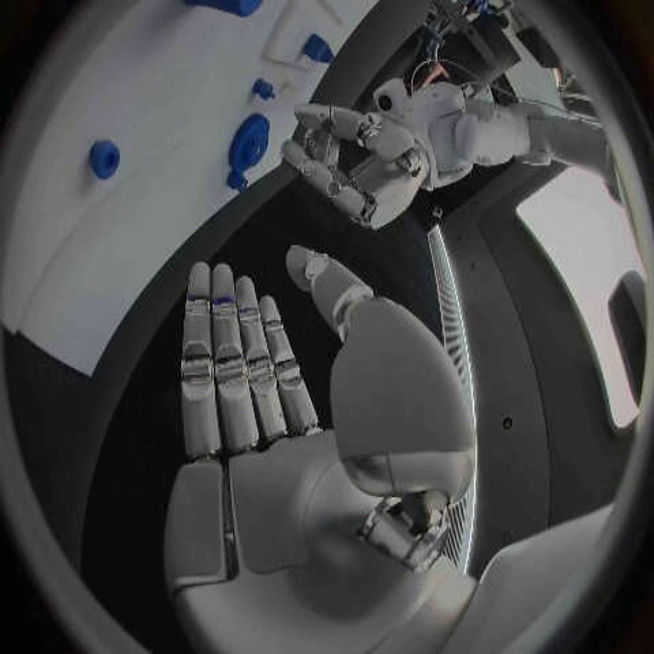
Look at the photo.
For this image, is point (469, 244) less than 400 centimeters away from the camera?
yes

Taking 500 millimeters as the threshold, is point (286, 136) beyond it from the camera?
no

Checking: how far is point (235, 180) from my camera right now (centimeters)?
17.9 centimeters

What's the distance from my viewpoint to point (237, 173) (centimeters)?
17.6 centimeters

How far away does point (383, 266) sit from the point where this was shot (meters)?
1.382 meters

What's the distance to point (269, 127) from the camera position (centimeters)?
15.9 centimeters

